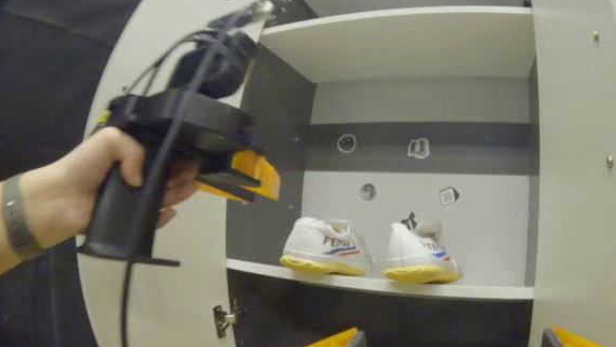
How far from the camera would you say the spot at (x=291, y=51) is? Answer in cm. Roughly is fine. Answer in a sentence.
The spot at (x=291, y=51) sits 66 centimetres from the camera.
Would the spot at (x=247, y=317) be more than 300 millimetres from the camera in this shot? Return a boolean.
True
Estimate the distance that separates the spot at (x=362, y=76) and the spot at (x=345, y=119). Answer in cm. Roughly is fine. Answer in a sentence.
The vector from the spot at (x=362, y=76) to the spot at (x=345, y=119) has a length of 12 centimetres.
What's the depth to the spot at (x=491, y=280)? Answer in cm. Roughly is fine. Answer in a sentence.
The spot at (x=491, y=280) has a depth from the camera of 57 centimetres.
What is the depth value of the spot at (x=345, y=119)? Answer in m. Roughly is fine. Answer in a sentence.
The spot at (x=345, y=119) lies at roughly 0.79 metres from the camera.
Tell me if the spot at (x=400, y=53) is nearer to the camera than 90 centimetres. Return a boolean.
True
